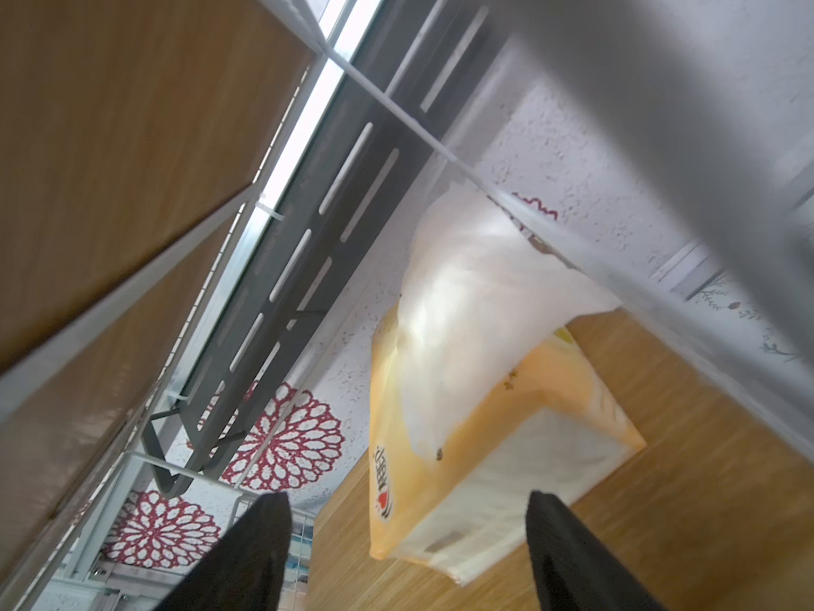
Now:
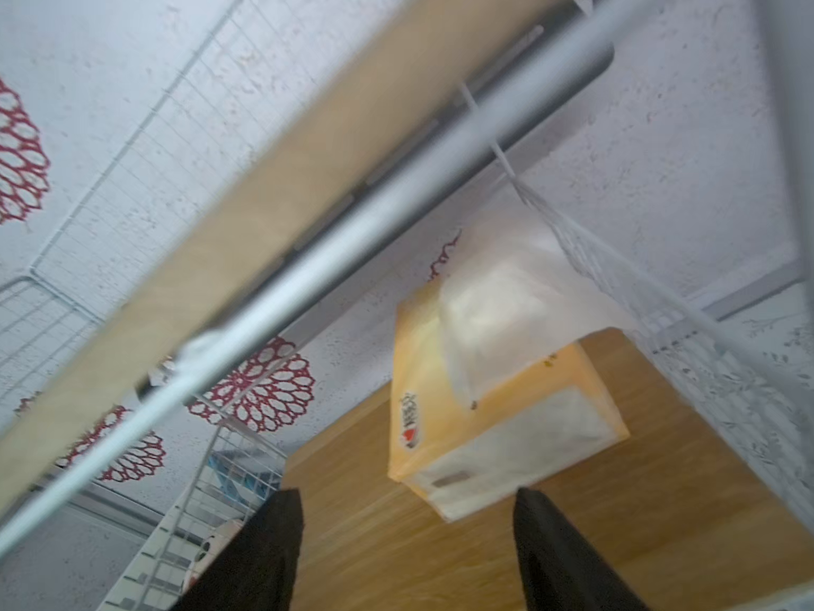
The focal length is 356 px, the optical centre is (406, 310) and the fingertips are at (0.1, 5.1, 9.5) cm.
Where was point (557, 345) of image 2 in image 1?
[516, 358]
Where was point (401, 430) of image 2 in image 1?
[376, 495]
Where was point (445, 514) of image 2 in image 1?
[457, 576]
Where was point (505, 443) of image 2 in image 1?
[488, 491]
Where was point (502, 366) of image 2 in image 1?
[460, 399]
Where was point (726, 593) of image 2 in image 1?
out of view
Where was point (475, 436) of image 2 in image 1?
[446, 494]
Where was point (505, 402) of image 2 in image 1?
[471, 445]
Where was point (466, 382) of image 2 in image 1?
[426, 426]
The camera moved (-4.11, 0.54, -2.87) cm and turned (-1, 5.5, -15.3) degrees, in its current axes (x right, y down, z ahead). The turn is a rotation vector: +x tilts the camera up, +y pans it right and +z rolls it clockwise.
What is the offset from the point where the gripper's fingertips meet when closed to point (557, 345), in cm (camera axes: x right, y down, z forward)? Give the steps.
Same point in image 1: (516, 358)
Lens distortion: small
Corrected for the turn = (516, 358) rotated by (1, -5.5, 15.3) degrees = (465, 373)
Disparity in x = 465 - 557 = -92 px
Pixels from centre = 465 - 406 = 59 px
Depth = (focal length * move right - pixels from centre * move ahead) / disparity = (356 * (-4.11) - 59 * (-2.87)) / (-92) = (-1463.16 - (-169.33)) / (-92) = -1293.83 / (-92) = 14.1 cm
Right of the camera = (x - centre x) * depth / focal length = (557 - 406) * 14.1 / 356 = 6.0 cm
Down from the camera = (y - centre y) * depth / focal length = (345 - 310) * 14.1 / 356 = 1.4 cm
From the fingertips = (right, down, depth) - fingertips = (6.0, 1.4, 14.1) - (0.1, 5.1, 9.5) = (5.9, -3.7, 4.6) cm
Between the fingers? no
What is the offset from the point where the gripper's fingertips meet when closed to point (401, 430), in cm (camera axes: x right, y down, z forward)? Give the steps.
Same point in image 1: (376, 495)
Lens distortion: small
Corrected for the turn = (376, 495) rotated by (1, -5.5, 15.3) degrees = (294, 472)
Disparity in x = 294 - 401 = -107 px
Pixels from centre = 294 - 406 = -112 px
Depth = (focal length * move right - pixels from centre * move ahead) / disparity = (356 * (-4.11) - (-112) * (-2.87)) / (-107) = (-1463.16 - 321.44) / (-107) = -1784.6 / (-107) = 16.7 cm
Right of the camera ≈ -0.2 cm
Down from the camera ≈ 5.3 cm
From the fingertips = (right, down, depth) - fingertips = (-0.2, 5.3, 16.7) - (0.1, 5.1, 9.5) = (-0.3, 0.2, 7.2) cm
Between the fingers? no
